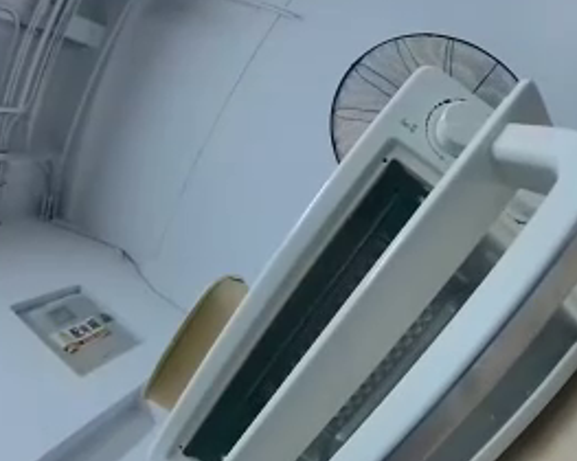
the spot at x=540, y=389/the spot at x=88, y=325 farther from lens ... The spot at x=88, y=325
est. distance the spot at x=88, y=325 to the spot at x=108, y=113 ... 1.42 m
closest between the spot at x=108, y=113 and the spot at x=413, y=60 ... The spot at x=413, y=60
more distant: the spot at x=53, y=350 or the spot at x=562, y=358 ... The spot at x=53, y=350
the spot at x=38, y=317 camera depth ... 1.38 m
